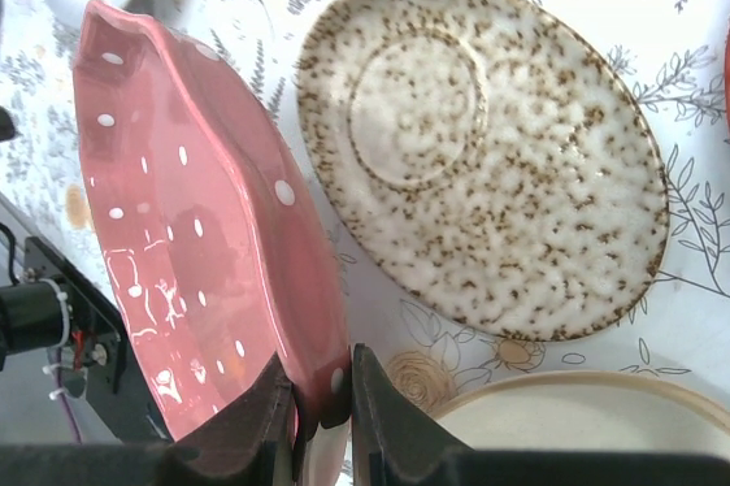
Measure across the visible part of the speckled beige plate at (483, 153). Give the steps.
Actual size ≈ 17.1 cm
Edges: (334, 4), (633, 303)
Size in pixels = √((633 − 334)² + (303 − 4)²) = 423 px
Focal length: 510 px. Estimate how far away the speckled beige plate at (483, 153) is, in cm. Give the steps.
Distance from the camera = focal length × actual size / size in pixels = 510 × 17.1 / 423 = 20.6 cm
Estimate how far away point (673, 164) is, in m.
0.167
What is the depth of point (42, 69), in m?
0.454
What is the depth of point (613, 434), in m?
0.191
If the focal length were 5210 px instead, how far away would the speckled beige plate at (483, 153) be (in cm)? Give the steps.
Distance from the camera = focal length × actual size / size in pixels = 5210 × 17.1 / 423 = 210.6 cm
